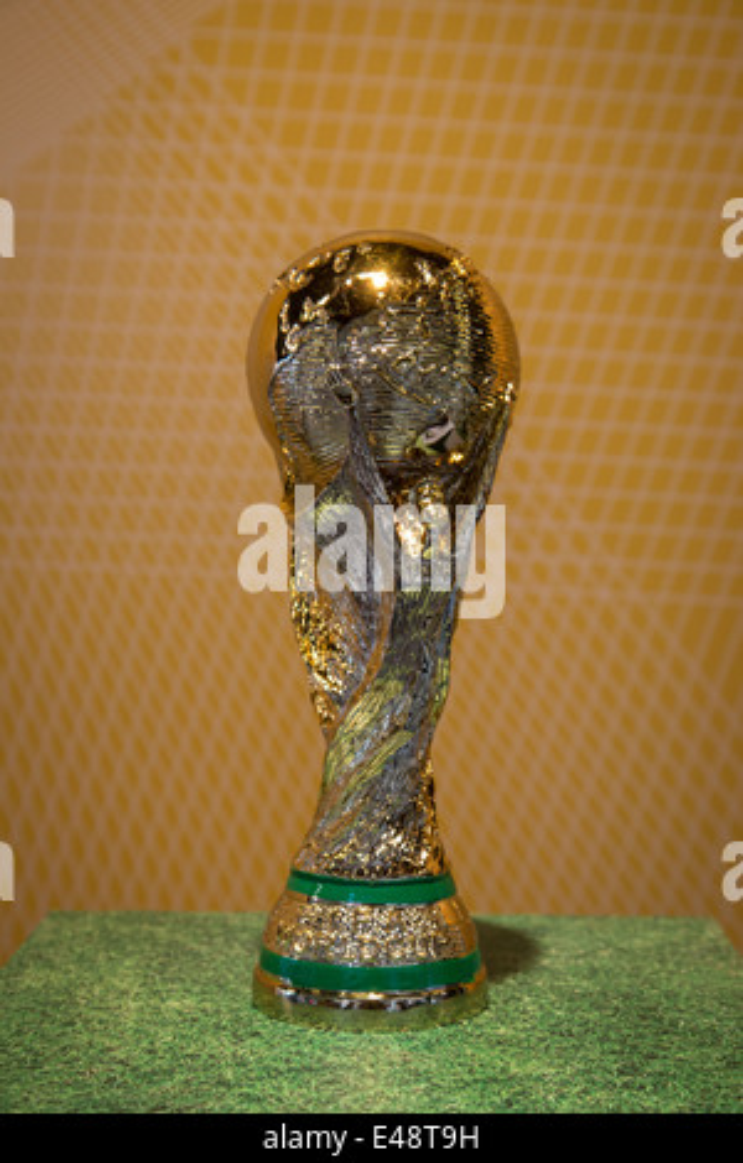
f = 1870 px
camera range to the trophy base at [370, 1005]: 0.86 metres
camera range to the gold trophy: 0.91 metres
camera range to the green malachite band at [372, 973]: 0.86 metres
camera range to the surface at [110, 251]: 1.15 metres
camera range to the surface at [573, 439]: 1.16 metres
